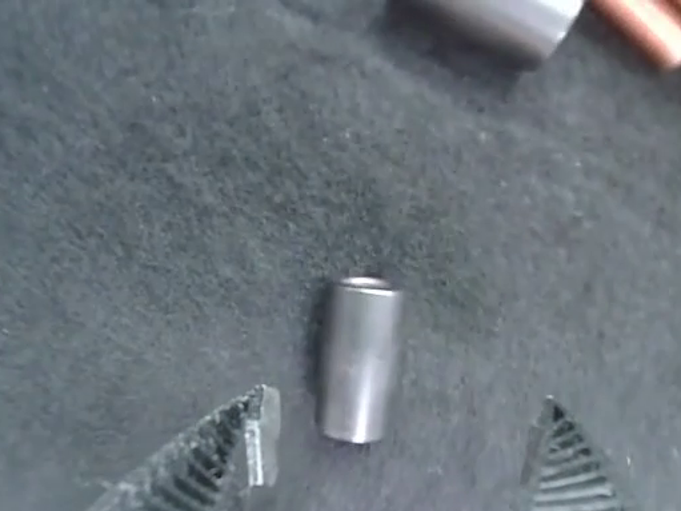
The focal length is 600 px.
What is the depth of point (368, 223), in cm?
14.1
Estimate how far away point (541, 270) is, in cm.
14.3
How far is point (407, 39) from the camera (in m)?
0.134
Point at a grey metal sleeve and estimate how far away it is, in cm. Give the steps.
Position in the image: (360, 358)
Edges: (348, 442), (367, 278)
Size in pixels = sqrt((367 - 348)**2 + (442 - 278)**2) = 165 px
Physical size ~ 4.2 cm
Depth = focal length * physical size / size in pixels = 600 * 4.2 / 165 = 15.3 cm
